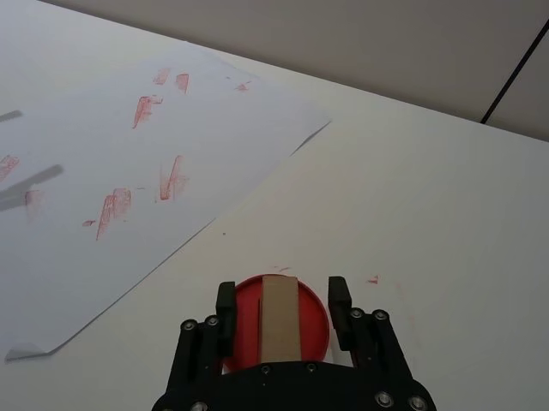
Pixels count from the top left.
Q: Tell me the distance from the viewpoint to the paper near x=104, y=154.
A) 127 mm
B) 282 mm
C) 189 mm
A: B
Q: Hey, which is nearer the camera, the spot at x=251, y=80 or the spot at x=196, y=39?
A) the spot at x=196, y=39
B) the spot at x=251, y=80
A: B
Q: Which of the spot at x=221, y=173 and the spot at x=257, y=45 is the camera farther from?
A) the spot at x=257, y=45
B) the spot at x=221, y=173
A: A
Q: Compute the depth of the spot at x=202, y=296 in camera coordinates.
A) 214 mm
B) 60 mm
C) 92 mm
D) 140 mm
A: A
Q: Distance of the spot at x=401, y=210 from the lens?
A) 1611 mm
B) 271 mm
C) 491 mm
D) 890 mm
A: B
